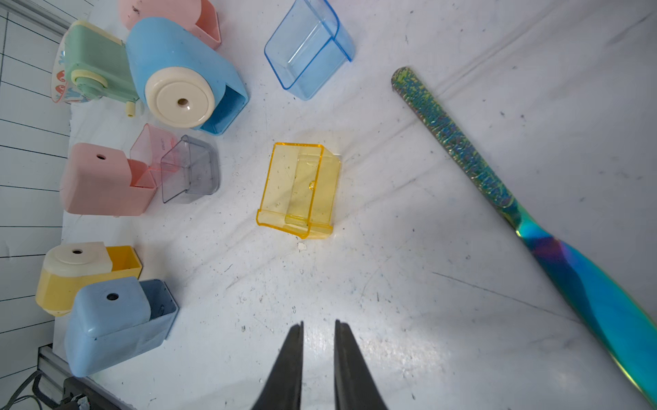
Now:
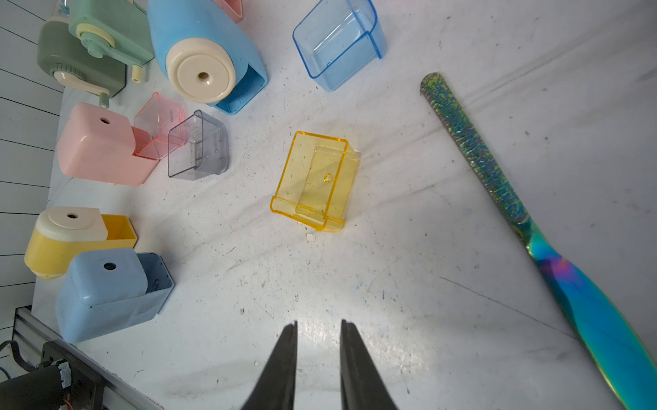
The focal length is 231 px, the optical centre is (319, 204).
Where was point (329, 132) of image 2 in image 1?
[309, 140]
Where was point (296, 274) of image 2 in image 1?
[291, 285]
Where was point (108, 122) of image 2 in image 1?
[104, 158]
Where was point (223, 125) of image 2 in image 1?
[211, 146]
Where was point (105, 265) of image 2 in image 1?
[108, 296]
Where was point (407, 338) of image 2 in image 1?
[406, 340]
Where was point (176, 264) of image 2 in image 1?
[179, 288]
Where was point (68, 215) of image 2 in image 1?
[73, 252]
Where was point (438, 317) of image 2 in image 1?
[435, 315]
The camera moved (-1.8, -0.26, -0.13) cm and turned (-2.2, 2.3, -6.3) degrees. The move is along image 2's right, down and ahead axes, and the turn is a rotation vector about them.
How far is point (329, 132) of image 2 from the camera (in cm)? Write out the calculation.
Same point in image 1: (309, 140)
Lens distortion: small
With the camera's turn undone = (309, 140) rotated by (2.2, -2.3, 6.3) degrees = (307, 129)
Disparity in x = 307 − 329 = -22 px
Pixels from centre = 307 − 319 = -12 px
Depth = (focal length × move right − pixels from centre × move ahead) ÷ disparity = (231 × (-1.8) − (-12) × (-0.13)) ÷ (-22) = (-415.8 − 1.56) ÷ (-22) = -417.36 ÷ (-22) = 19.0 cm
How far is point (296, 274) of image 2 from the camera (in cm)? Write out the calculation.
Same point in image 1: (291, 285)
Lens distortion: small
With the camera's turn undone = (291, 285) rotated by (2.2, -2.3, 6.3) degrees = (274, 272)
Disparity in x = 274 − 296 = -22 px
Pixels from centre = 274 − 319 = -45 px
Depth = (focal length × move right − pixels from centre × move ahead) ÷ disparity = (231 × (-1.8) − (-45) × (-0.13)) ÷ (-22) = (-415.8 − 5.85) ÷ (-22) = -421.65 ÷ (-22) = 19.2 cm
